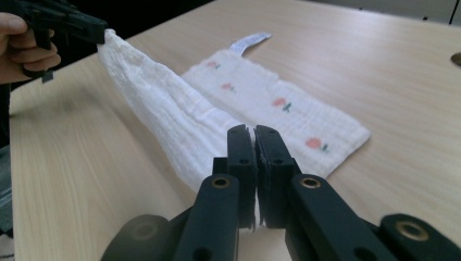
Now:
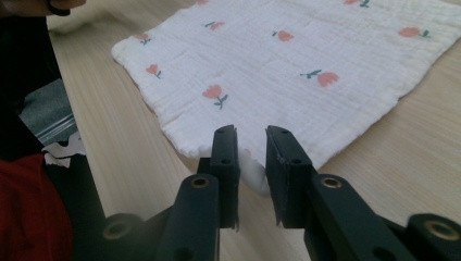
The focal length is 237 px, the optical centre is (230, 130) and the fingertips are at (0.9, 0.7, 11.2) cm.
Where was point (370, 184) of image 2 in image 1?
out of view
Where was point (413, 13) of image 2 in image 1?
[322, 123]
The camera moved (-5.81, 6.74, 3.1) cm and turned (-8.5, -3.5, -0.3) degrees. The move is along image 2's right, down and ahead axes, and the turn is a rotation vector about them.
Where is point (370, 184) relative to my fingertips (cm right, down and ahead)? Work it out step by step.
Same point in image 1: out of view, so can't triangulate
Depth ≈ 14.1 cm
Right of the camera = (x − centre x) × depth / focal length = (370 − 230) × 14.1 / 237 = 8.3 cm
Down from the camera = (y − centre y) × depth / focal length = (184 − 130) × 14.1 / 237 = 3.2 cm
Offset = (right, down, depth) − fingertips = (8.3, 3.2, 14.1) − (0.9, 0.7, 11.2) = (7.4, 2.5, 2.9) cm
Would closing now pinch that exact spot? no
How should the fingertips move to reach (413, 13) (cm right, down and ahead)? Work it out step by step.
Same point in image 1: (322, 123)
Lens distortion: small
Corrected for the turn = (322, 123) rotated by (8.5, 3.5, 0.3) degrees = (341, 87)
Disparity in y = 87 − 13 = 74 px
Pixels from centre = 87 − 130 = -43 px
Depth = (focal length × move down − pixels from centre × move ahead) / disparity = (237 × 6.74 − (-43) × 3.1) / 74 = (1597.38 − (-133.3)) / 74 = 1730.68 / 74 = 23.4 cm
Right of the camera ≈ 18.3 cm
Down from the camera ≈ -11.6 cm
Offset = (right, down, depth) − fingertips = (18.3, -11.6, 23.4) − (0.9, 0.7, 11.2) = (17.4, -12.3, 12.2) cm
Would closing now pinch that exact spot? no
